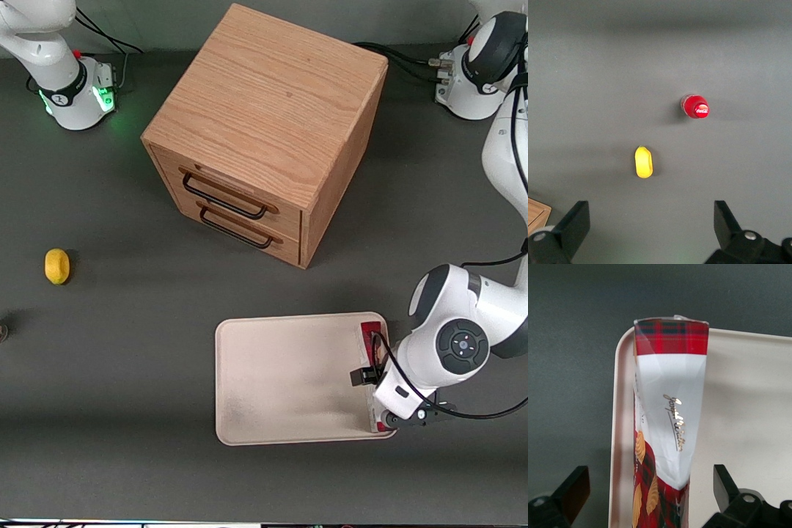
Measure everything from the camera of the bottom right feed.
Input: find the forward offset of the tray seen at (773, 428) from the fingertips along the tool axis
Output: 8.7 centimetres
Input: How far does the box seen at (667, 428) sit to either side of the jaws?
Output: right by 1.3 centimetres
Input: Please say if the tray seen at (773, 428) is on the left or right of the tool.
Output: right
